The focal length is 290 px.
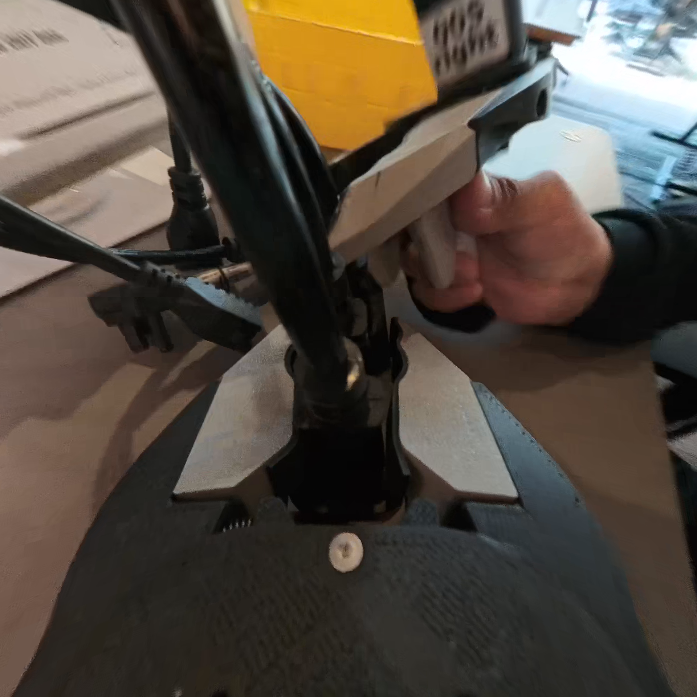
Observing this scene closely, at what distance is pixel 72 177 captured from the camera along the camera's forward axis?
0.148 metres

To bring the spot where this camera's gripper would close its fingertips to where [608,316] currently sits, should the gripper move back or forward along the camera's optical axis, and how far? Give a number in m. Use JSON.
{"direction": "forward", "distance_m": 0.062}

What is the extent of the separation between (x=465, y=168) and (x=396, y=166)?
25 mm

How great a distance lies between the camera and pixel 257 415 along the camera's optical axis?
0.266ft

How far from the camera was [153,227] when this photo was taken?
24.6 cm

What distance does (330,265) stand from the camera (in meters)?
0.074

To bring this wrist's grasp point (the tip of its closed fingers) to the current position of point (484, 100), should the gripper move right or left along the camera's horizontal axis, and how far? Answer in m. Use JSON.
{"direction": "right", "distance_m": 0.049}

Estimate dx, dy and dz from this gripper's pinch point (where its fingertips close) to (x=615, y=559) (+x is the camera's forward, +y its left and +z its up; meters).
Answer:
(0.002, -0.141, -0.127)

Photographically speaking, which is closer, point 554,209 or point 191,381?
point 554,209

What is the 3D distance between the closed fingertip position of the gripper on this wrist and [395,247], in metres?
0.044

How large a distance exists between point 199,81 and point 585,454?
245 millimetres

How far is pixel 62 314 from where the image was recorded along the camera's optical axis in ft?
0.633

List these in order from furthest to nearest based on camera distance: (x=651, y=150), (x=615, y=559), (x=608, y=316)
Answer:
(x=651, y=150), (x=608, y=316), (x=615, y=559)

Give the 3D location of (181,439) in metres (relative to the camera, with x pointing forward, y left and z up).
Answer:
(0.074, 0.042, -0.023)

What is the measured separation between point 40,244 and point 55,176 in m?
0.056

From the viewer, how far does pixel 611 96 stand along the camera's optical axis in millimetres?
3172

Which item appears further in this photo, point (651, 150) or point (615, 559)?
point (651, 150)

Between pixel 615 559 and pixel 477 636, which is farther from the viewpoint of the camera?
pixel 615 559

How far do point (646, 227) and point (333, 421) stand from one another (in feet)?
0.864

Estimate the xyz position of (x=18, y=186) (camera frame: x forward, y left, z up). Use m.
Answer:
(0.125, 0.142, 0.070)

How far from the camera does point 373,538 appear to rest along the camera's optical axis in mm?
52

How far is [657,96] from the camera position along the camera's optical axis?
10.731 feet

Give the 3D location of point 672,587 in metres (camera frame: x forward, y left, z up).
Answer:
(0.151, -0.167, -0.123)

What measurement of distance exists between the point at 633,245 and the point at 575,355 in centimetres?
8.2

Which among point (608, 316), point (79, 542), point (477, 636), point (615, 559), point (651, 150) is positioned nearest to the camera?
point (477, 636)

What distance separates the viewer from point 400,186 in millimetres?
83

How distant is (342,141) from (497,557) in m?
0.404
